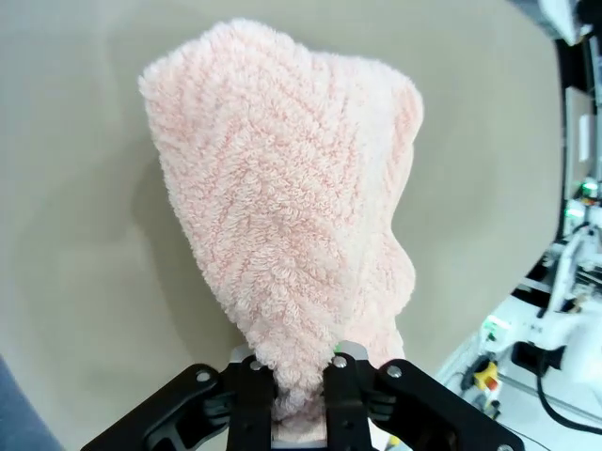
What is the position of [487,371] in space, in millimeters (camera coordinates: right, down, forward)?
(623, 468, 949)

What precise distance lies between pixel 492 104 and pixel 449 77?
136 mm

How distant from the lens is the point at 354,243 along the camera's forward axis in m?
0.118

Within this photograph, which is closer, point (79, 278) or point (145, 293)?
point (79, 278)

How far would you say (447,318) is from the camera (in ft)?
1.500

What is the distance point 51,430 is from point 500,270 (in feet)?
2.253

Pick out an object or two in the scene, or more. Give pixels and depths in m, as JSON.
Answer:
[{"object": "towel", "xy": [292, 207], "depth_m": 0.106}]

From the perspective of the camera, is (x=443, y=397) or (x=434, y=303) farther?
(x=434, y=303)

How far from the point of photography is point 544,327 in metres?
0.751

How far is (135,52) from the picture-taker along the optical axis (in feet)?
0.536

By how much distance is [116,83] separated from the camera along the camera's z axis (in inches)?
6.38

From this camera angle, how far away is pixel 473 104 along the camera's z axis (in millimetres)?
391

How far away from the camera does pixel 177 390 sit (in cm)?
9.1

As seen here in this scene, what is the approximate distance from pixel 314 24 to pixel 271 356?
0.235m

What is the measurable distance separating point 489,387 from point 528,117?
872mm

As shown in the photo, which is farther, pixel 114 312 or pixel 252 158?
pixel 114 312

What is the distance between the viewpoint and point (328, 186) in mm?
112

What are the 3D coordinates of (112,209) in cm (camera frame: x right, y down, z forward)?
(-10.9, -1.3, 17.8)
